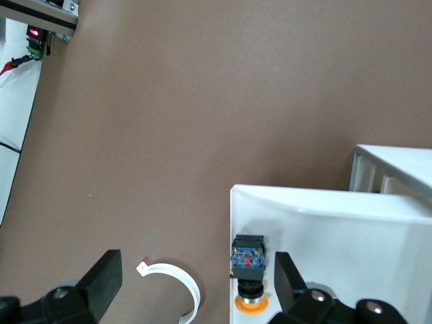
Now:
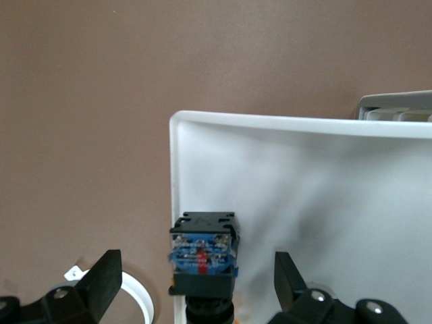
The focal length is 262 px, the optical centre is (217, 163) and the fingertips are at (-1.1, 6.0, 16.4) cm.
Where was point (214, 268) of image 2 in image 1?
[254, 265]
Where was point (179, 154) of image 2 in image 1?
[235, 206]
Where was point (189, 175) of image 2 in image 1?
[240, 216]
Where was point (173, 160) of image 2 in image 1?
[231, 208]
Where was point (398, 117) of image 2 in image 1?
[373, 169]
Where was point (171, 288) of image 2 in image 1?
[231, 275]
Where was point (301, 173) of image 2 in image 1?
[303, 214]
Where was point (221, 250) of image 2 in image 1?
[257, 256]
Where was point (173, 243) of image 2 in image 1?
[232, 252]
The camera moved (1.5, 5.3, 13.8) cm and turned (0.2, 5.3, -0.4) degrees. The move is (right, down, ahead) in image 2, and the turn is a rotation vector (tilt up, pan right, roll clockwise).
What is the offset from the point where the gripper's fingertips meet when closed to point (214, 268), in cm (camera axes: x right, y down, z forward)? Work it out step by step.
In image 1: (254, 265)
Lens distortion: small
Corrected for the turn = (254, 265) rotated by (-0.2, -5.3, 0.4) degrees = (229, 265)
Shift in x = 229 - 214 = 15 px
Pixels from centre = 229 - 217 = 12 px
Depth = (focal length * move right - pixels from centre * move ahead) / shift = (262 * 1.5 - 12 * 13.8) / 15 = (393 - 165.6) / 15 = 227.4 / 15 = 15.2 cm
Right of the camera = (x - centre x) * depth / focal length = (214 - 217) * 15.2 / 262 = -0.2 cm
Down from the camera = (y - centre y) * depth / focal length = (268 - 163) * 15.2 / 262 = 6.1 cm
From the fingertips = (right, down, depth) - fingertips = (-0.2, 6.1, 15.2) - (-1.1, 6.0, 16.4) = (0.9, 0.1, -1.2) cm
Between the fingers? yes
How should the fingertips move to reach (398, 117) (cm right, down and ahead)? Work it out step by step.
In image 1: (373, 169)
Lens distortion: small
Corrected for the turn = (373, 169) rotated by (-0.2, -5.3, 0.4) degrees = (342, 171)
Shift in x = 342 - 398 = -56 px
Pixels from centre = 342 - 217 = 125 px
Depth = (focal length * move right - pixels from centre * move ahead) / shift = (262 * 1.5 - 125 * 13.8) / (-56) = (393 - 1725) / (-56) = -1332 / (-56) = 23.8 cm
Right of the camera ~ 16.6 cm
Down from the camera ~ -4.2 cm
From the fingertips = (right, down, depth) - fingertips = (16.6, -4.2, 23.8) - (-1.1, 6.0, 16.4) = (17.7, -10.2, 7.4) cm
Between the fingers? no
